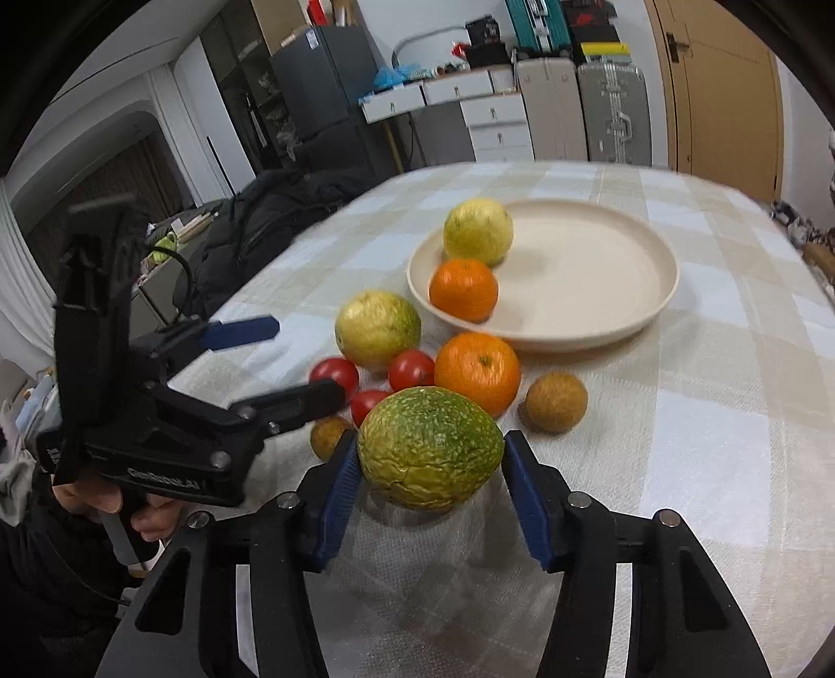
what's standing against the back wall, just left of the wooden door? A silver-grey hard-shell suitcase with some things piled on top.
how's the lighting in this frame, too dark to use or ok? OK, indoor light, darker on the left
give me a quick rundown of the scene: A gripper is in the foreground at a table with a checked cloth, with various fruits and a round cream plate on it. Another black gripper reaches in from the left, held by a person's hand. Behind the table are white drawers, suitcases, a dark fridge-like cabinet and a wooden door.
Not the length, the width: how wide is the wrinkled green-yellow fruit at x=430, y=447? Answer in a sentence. I'd put it at 4.5 cm.
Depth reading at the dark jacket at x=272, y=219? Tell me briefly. About 67.1 cm.
